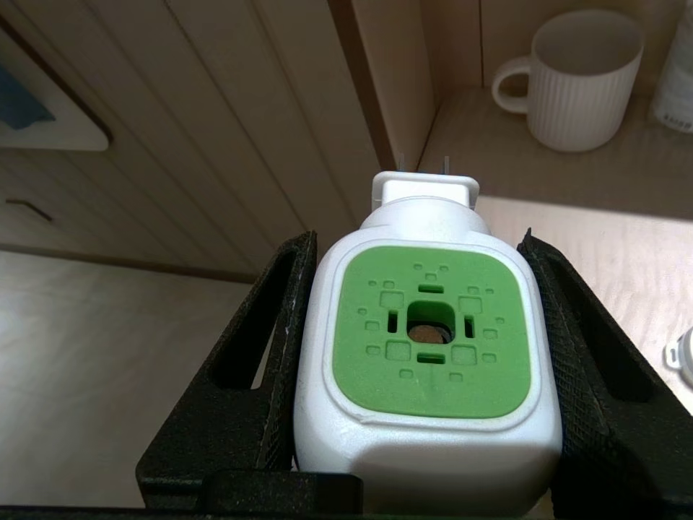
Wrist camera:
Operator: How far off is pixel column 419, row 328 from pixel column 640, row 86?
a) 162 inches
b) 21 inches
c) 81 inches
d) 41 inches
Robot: b
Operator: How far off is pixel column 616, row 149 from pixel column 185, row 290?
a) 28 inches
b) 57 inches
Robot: b
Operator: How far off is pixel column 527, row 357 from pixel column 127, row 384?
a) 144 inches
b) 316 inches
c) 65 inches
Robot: c
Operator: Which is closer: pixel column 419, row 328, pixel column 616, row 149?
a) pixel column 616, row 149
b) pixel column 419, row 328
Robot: b
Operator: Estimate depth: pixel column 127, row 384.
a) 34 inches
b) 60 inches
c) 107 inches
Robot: b
